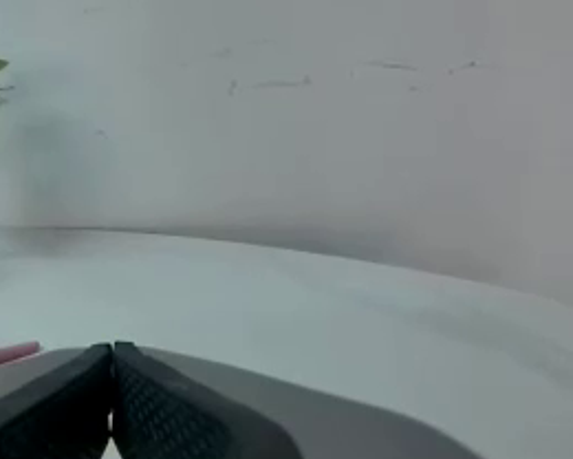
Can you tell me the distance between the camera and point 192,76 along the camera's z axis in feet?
1.060

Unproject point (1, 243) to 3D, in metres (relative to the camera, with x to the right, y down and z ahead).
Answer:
(-0.334, 0.031, 0.302)

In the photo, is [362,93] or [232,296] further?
[362,93]

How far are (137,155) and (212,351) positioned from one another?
0.764 ft

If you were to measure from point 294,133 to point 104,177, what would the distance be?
0.737 ft

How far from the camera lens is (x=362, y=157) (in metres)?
0.406

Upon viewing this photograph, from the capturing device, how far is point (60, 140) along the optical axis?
312 millimetres

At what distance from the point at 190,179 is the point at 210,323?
0.179 meters

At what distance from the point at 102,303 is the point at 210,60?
0.873ft

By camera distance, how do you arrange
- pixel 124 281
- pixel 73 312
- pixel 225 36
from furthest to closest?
pixel 225 36 > pixel 124 281 > pixel 73 312

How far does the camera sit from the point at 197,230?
0.395m

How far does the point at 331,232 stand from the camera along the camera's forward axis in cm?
43.5

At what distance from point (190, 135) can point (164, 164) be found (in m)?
0.045

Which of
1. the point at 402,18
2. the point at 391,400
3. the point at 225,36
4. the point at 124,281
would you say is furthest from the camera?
the point at 402,18

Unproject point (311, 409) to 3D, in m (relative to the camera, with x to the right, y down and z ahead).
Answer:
(0.009, 0.045, 0.088)

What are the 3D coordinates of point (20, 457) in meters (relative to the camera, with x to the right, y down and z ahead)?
(-0.053, 0.058, 0.055)

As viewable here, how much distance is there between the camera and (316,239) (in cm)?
43.4

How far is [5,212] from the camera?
330 millimetres

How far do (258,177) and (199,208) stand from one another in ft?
0.254

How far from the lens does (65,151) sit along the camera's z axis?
1.045ft

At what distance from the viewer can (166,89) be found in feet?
1.054

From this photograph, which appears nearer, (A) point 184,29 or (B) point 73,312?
(B) point 73,312
